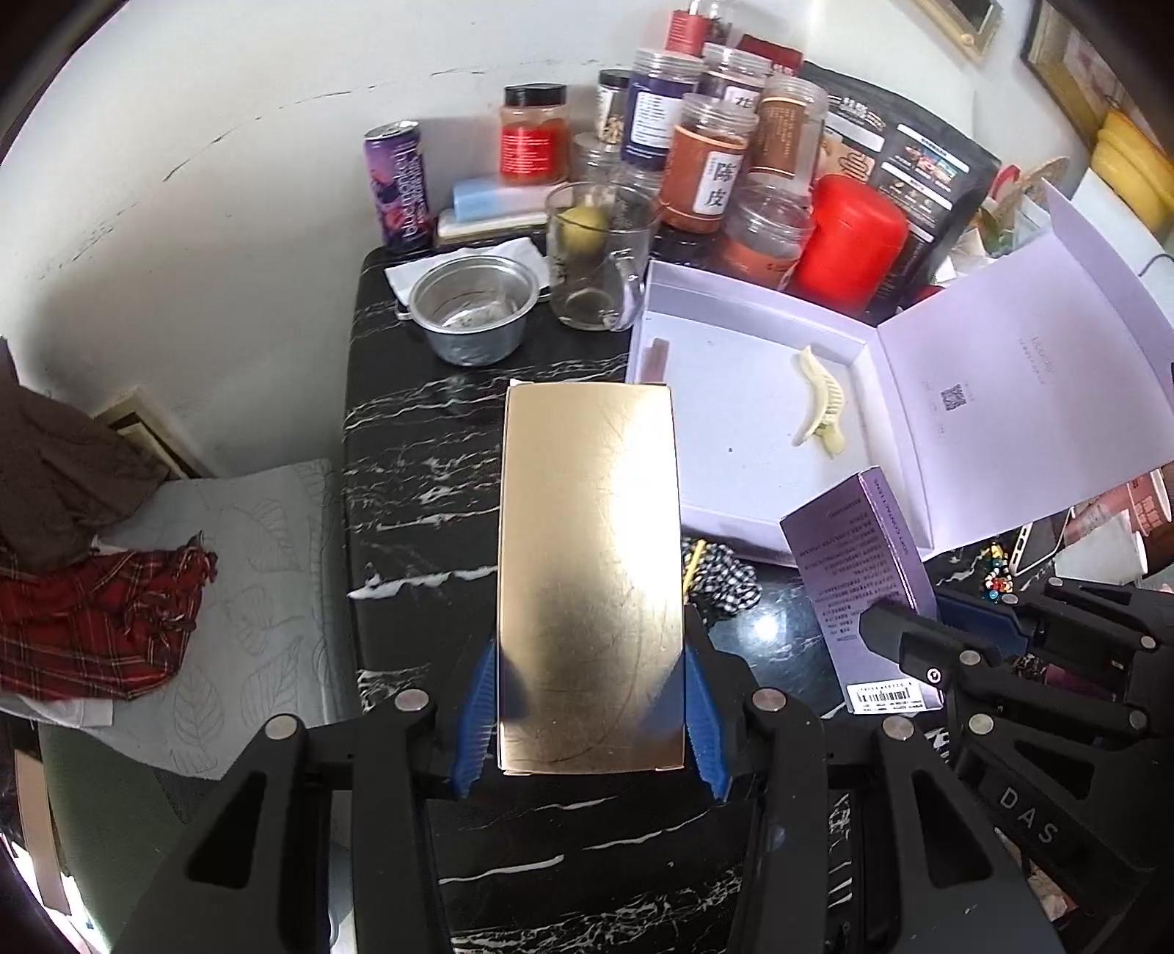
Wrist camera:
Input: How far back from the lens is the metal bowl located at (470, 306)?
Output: I'd say 13.9 in.
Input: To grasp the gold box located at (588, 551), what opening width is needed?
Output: Close to 1.7 in.
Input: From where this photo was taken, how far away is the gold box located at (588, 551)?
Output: 4.1 in from the camera.
